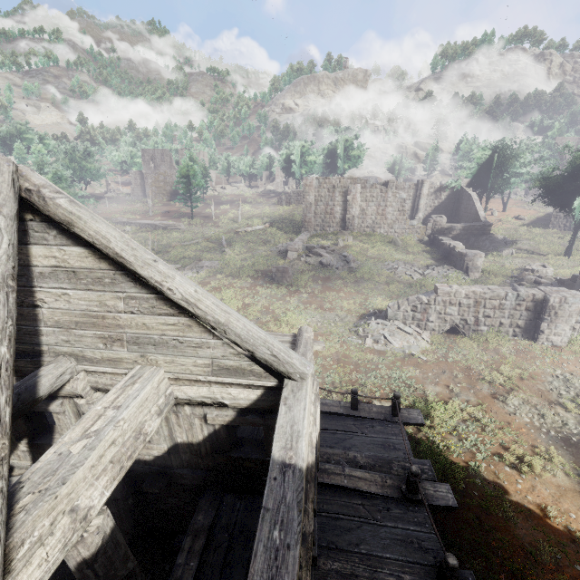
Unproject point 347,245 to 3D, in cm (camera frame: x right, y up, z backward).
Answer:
(557, 434, -2806)

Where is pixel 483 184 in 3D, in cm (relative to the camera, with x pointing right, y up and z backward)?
(2542, 1387, -3809)

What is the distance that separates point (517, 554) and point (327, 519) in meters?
4.81

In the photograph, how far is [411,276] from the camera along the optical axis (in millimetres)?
22609

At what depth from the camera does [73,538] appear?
120 inches

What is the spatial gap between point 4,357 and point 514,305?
1769 cm

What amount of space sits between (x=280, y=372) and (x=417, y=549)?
13.5ft

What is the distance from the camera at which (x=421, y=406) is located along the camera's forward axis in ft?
35.1

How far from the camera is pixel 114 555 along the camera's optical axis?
372 cm

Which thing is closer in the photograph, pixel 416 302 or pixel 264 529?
pixel 264 529

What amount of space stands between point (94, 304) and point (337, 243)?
83.4 ft

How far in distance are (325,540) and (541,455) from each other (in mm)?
7802

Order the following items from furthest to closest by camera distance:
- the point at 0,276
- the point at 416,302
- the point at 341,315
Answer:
the point at 341,315
the point at 416,302
the point at 0,276

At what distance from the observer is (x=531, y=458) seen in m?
8.52

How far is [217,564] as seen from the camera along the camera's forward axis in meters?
4.88

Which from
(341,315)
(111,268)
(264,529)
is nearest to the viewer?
(264,529)

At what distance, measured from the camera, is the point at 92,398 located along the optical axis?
17.6 ft

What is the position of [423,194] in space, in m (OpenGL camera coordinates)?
(17.95, 12.84, -38.94)

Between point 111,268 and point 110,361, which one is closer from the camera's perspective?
point 111,268

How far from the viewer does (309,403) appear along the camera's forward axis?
441cm

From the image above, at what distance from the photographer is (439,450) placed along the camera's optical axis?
888 cm

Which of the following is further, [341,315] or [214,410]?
[341,315]

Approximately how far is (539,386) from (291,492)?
13032 mm
